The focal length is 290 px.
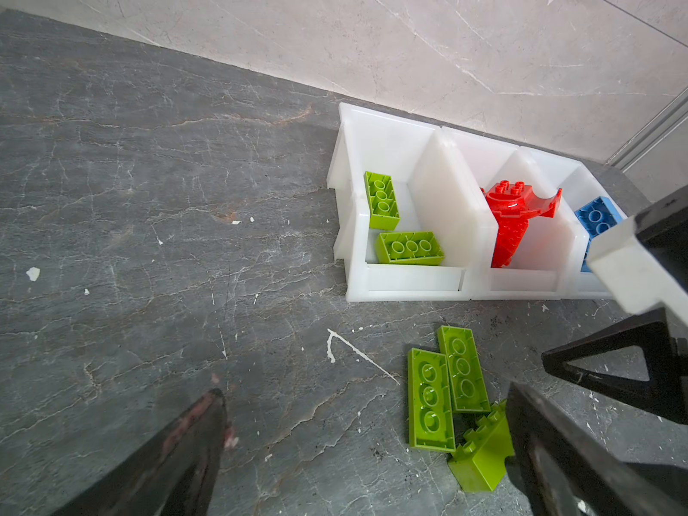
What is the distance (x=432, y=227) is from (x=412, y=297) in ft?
0.324

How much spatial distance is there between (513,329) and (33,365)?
36.9cm

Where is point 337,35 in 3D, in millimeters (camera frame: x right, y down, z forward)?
(-8, -316, 429)

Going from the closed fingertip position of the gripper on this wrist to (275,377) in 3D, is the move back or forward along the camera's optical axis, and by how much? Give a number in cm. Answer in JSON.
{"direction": "forward", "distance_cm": 11.9}

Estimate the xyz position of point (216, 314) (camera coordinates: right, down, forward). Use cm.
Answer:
(-9.4, 3.8, 22.8)

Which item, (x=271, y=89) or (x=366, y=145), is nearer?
(x=366, y=145)

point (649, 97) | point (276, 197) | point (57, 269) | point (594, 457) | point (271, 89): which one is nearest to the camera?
point (594, 457)

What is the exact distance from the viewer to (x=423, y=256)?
0.935 ft

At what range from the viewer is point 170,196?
0.901 ft

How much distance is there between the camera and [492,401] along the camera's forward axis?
24.0 cm

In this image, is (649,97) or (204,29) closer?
(204,29)

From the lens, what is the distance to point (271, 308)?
240mm

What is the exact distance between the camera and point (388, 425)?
0.213 m

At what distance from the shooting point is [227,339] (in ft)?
0.724

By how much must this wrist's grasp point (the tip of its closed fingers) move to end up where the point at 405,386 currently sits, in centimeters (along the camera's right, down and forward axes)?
(4.1, 4.9, 13.6)

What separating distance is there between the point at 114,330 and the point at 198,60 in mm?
355

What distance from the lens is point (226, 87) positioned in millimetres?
386

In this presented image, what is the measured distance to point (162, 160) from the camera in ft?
0.967

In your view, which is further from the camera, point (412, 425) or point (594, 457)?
point (412, 425)

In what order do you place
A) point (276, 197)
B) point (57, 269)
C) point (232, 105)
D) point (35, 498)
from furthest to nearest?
point (232, 105) > point (276, 197) > point (57, 269) > point (35, 498)

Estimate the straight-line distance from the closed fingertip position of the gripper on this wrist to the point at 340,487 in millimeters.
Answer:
128

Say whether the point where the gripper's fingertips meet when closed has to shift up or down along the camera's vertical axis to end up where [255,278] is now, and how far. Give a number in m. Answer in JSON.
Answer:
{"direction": "up", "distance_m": 0.031}

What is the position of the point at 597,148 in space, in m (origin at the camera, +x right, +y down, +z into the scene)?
(0.618, -0.247, 0.633)

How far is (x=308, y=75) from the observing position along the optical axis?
1.520 feet

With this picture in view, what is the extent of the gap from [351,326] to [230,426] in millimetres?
105

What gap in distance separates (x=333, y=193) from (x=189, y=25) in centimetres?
31.8
